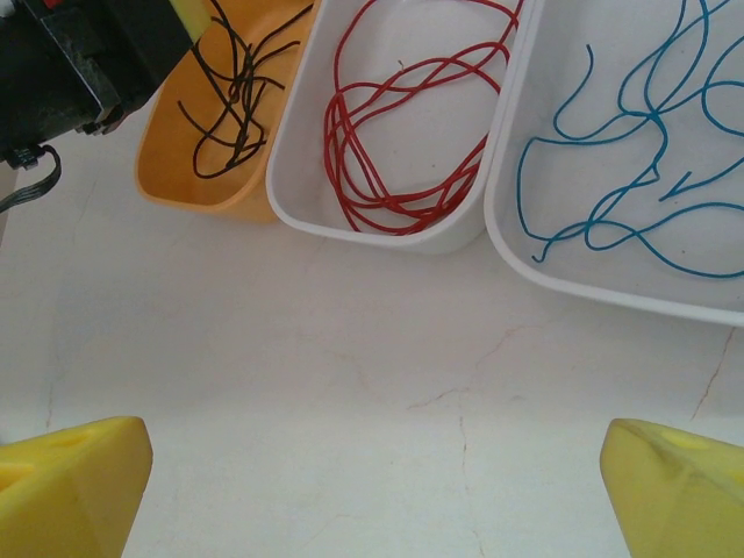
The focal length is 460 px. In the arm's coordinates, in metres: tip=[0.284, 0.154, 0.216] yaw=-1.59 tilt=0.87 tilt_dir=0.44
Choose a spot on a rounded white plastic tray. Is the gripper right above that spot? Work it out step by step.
Rounded white plastic tray: at (564, 179)
Spot straight below the gripper: (533, 425)
Gap right in the picture ≈ 0.033 m
Gap up in the picture ≈ 0.149 m
Picture right, in the arm's axes = (cos(yaw), sin(yaw)) = (cos(-1.59), sin(-1.59)) = (-0.019, -1.000)
Picture up, in the arm's axes = (-sin(yaw), cos(yaw)) = (1.000, -0.019)
Move = gap right × picture right + gap up × picture up = 0.033 × (-0.019, -1.000) + 0.149 × (1.000, -0.019) = (0.148, -0.036) m
New position = tip + move = (0.284, 0.154) + (0.148, -0.036) = (0.432, 0.118) m
Distance to move = √(0.148² + (-0.036)²) = 0.152 m
Lined up (within 0.02 m)? 0.152 ≥ 0.02, so no
